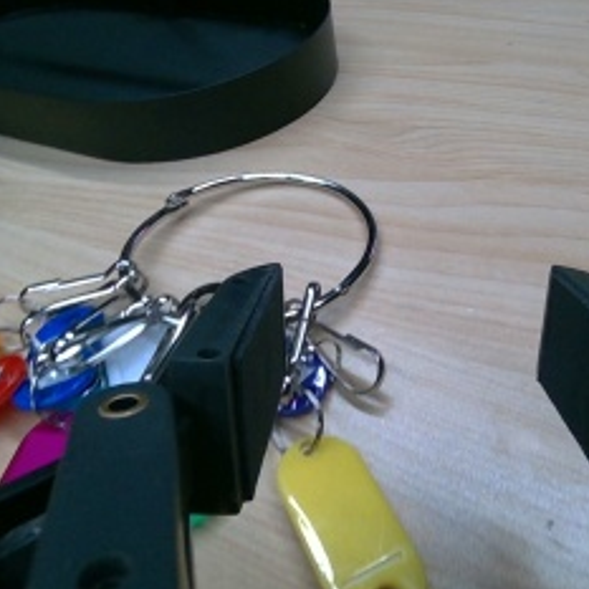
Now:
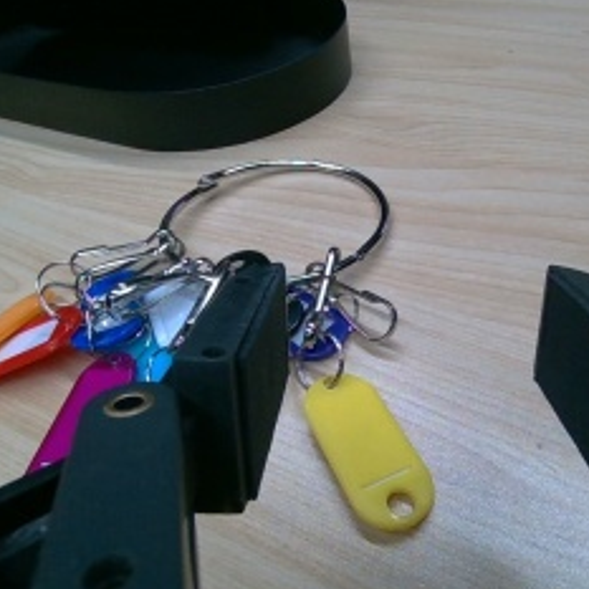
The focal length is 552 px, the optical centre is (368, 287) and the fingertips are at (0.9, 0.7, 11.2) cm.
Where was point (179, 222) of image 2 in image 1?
[145, 247]
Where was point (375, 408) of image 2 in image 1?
[360, 477]
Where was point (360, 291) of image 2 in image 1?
[342, 335]
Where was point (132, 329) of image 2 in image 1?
[83, 384]
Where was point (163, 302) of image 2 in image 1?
[120, 347]
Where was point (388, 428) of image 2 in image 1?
[374, 502]
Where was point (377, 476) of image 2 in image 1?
[362, 565]
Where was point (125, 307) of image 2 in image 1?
[73, 358]
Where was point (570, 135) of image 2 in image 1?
[577, 140]
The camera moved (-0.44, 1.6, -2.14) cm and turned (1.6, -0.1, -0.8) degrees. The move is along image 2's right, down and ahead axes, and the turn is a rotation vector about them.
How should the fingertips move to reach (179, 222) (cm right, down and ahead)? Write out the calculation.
Match in image 1: (145, 247)
Lens distortion: small
Corrected for the turn = (145, 247) rotated by (-1.6, 0.1, 0.8) degrees = (147, 259)
Parallax in y = 259 - 222 = 37 px
Pixels from centre = 259 - 287 = -28 px
Depth = (focal length · move down - pixels from centre · move ahead) / parallax = (552 · 1.6 - (-28) · (-2.14)) / 37 = (883.2 - 59.92) / 37 = 823.28 / 37 = 22.3 cm
Right of the camera = (x - centre x) · depth / focal length = (179 - 368) · 22.3 / 552 = -7.6 cm
Down from the camera = (y - centre y) · depth / focal length = (222 - 287) · 22.3 / 552 = -2.6 cm
Offset = (right, down, depth) - fingertips = (-7.6, -2.6, 22.3) - (0.9, 0.7, 11.2) = (-8.5, -3.3, 11.1) cm
Would the fingertips close on that exact spot? no
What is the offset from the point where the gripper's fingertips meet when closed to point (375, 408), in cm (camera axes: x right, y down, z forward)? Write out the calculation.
Match in image 1: (360, 477)
Lens distortion: small
Corrected for the turn = (360, 477) rotated by (-1.6, 0.1, 0.8) degrees = (358, 494)
Parallax in y = 494 - 408 = 86 px
Pixels from centre = 494 - 287 = 207 px
Depth = (focal length · move down - pixels from centre · move ahead) / parallax = (552 · 1.6 - 207 · (-2.14)) / 86 = (883.2 - (-442.98)) / 86 = 1326.18 / 86 = 15.4 cm
Right of the camera = (x - centre x) · depth / focal length = (375 - 368) · 15.4 / 552 = 0.2 cm
Down from the camera = (y - centre y) · depth / focal length = (408 - 287) · 15.4 / 552 = 3.4 cm
Offset = (right, down, depth) - fingertips = (0.2, 3.4, 15.4) - (0.9, 0.7, 11.2) = (-0.7, 2.7, 4.2) cm
Would the fingertips close on that exact spot? no
